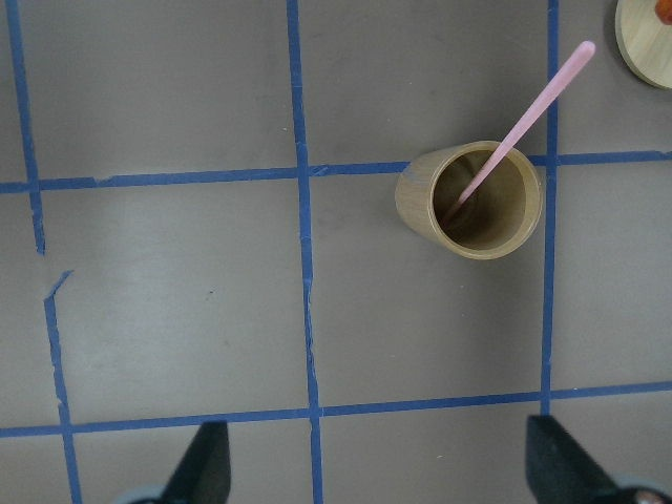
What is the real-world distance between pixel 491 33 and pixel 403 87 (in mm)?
94

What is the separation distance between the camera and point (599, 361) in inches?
19.73

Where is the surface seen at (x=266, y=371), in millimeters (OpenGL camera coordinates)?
(-71, -118, -483)

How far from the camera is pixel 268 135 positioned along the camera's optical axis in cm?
44.8

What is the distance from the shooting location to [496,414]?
1.654 feet

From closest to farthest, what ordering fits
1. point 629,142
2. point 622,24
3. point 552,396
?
point 622,24, point 629,142, point 552,396

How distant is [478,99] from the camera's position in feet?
1.485

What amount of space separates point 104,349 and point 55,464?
0.134 meters

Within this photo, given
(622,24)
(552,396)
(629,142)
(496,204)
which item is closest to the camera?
(496,204)

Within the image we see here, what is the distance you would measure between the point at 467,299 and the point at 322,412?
0.184 metres

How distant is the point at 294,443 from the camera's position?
49.7 cm

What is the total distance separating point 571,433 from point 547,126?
0.317m

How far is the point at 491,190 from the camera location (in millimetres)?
415

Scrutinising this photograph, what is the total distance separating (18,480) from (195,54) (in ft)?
1.491

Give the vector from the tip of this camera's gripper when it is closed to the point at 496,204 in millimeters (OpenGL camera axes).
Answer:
(119, 97, -245)

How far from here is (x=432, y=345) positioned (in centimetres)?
48.9

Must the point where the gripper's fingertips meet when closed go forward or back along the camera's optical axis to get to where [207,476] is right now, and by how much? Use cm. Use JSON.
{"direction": "back", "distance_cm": 3.9}

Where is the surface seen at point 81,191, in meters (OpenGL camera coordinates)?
(-0.235, 0.055, -0.447)

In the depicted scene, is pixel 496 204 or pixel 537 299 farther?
pixel 537 299

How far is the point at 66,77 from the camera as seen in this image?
1.414ft

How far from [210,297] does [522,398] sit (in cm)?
33.2

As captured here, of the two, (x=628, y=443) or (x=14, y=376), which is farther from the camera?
(x=628, y=443)

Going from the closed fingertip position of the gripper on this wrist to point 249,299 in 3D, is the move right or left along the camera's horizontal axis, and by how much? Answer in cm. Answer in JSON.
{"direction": "left", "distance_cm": 9.7}

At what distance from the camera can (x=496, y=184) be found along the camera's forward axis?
40.1 cm

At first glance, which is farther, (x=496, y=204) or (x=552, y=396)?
(x=552, y=396)

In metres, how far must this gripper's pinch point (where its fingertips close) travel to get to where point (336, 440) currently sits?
0.365

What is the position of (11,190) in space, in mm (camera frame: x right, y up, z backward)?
(-298, 56, -444)
